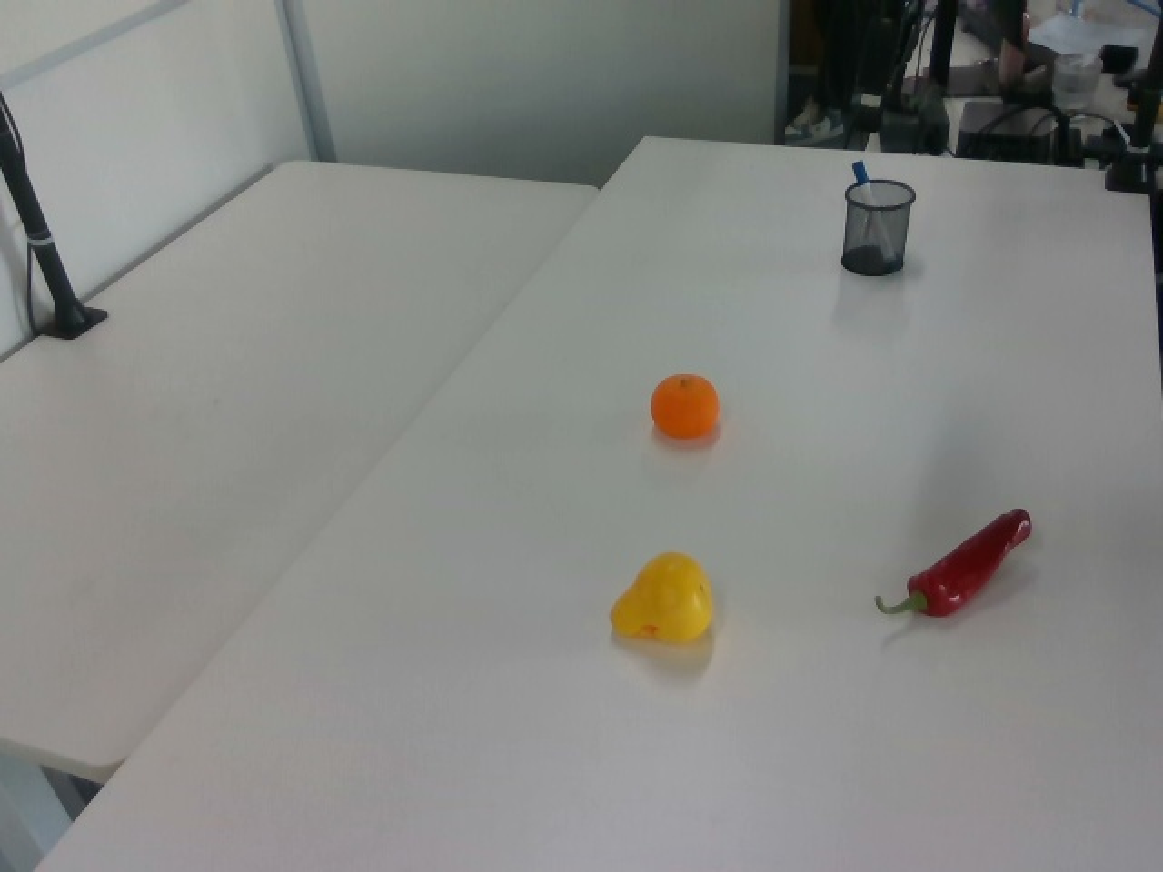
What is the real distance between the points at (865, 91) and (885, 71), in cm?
3.4
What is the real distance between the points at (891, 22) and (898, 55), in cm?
4.4
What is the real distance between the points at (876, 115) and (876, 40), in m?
0.074
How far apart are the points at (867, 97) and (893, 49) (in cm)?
5.3
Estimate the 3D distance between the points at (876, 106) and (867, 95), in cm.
1.3
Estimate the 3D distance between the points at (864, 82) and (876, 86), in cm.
1.2
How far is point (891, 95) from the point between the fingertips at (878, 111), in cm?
4.3
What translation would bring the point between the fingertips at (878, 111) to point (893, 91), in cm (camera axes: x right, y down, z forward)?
2.1, -2.7, 2.6
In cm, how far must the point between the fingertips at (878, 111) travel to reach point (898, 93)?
4.4
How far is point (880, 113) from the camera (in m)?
1.007
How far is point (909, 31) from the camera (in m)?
0.984
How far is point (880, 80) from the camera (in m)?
0.970
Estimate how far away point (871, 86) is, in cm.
97.3
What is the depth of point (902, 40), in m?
0.990
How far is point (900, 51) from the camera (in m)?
0.984
